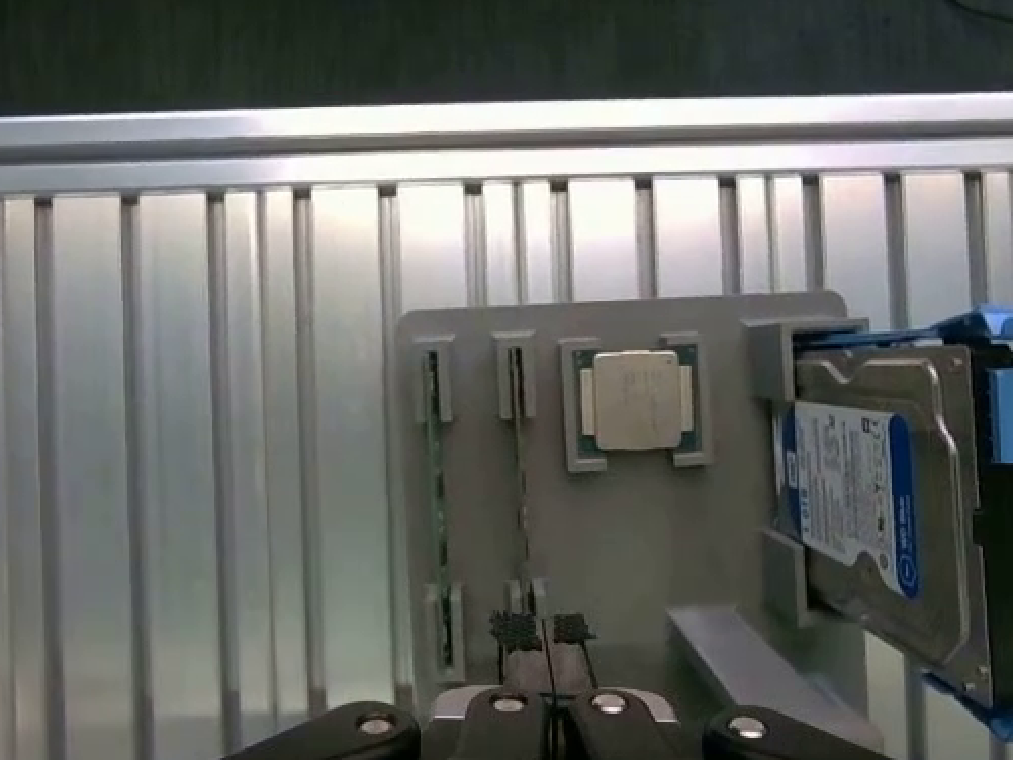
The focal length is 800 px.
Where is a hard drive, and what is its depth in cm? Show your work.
Pixel: (923, 534)
Edge pixels: (906, 345), (927, 668)
Apparent span = sqrt((927 - 906)^2 + (668 - 345)^2) = 324 px
Actual span: about 10.0 cm
Depth = focal length * actual span / apparent span = 800 * 10.0 / 324 = 24.7 cm
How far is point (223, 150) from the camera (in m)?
0.370
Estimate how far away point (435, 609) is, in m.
0.348
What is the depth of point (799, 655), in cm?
36.2
